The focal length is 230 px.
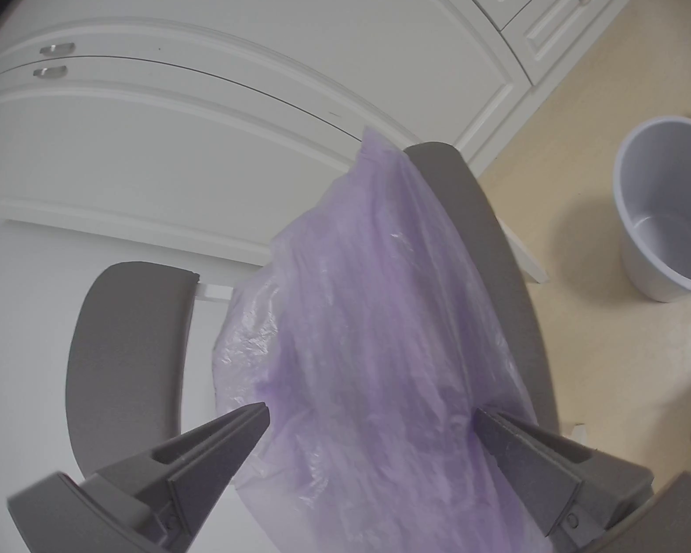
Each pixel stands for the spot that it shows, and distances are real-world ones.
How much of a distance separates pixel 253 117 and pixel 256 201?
18.0cm

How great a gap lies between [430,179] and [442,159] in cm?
2.4

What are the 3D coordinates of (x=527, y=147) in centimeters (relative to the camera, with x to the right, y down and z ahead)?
(47.3, -36.2, 45.6)

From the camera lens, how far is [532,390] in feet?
0.237

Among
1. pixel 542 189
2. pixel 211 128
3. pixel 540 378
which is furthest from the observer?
pixel 542 189

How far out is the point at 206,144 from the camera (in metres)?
0.377

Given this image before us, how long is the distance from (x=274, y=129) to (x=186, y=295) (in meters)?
0.339

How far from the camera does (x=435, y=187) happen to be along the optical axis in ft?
0.434

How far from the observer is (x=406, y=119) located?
430 mm

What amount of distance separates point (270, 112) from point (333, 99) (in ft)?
0.392

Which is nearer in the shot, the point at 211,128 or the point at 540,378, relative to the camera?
the point at 540,378

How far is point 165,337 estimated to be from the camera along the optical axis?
0.292 metres

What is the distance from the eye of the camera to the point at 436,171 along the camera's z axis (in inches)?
5.46

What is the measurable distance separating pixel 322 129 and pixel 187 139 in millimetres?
263

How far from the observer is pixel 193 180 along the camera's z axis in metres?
0.414

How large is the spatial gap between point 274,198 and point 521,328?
1.705 ft

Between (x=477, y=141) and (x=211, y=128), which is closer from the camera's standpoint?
(x=211, y=128)

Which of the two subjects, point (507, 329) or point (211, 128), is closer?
point (507, 329)

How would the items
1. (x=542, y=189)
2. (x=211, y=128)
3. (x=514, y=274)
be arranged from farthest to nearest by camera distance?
(x=542, y=189) → (x=211, y=128) → (x=514, y=274)

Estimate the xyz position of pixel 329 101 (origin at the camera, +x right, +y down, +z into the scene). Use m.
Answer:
(-0.038, -0.334, 0.379)

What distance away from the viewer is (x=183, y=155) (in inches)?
14.72

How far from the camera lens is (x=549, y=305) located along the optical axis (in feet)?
1.189

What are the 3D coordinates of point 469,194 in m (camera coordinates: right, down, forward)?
(0.075, -0.052, 0.124)
